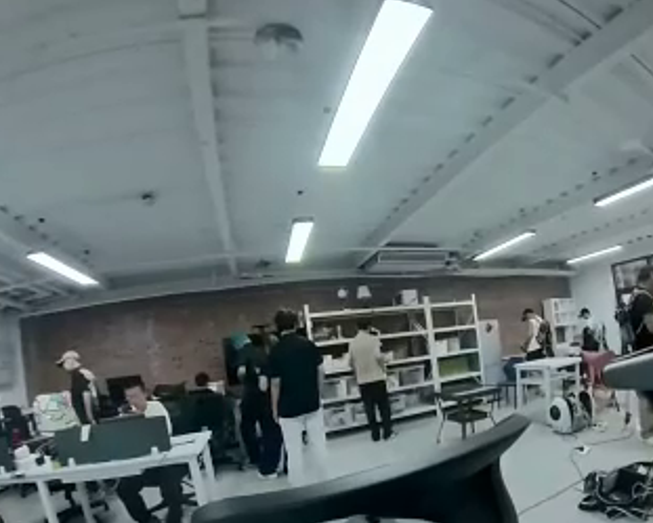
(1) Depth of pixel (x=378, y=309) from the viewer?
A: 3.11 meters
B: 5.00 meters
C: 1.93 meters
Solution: B
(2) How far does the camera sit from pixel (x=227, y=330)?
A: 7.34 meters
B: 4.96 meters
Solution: B
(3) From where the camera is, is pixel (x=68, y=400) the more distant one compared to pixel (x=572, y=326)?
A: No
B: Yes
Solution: A
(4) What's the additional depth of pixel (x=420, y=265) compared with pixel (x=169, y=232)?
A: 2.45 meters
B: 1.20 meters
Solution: B
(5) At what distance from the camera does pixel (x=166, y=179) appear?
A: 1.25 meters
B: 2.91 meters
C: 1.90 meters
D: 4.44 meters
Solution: B
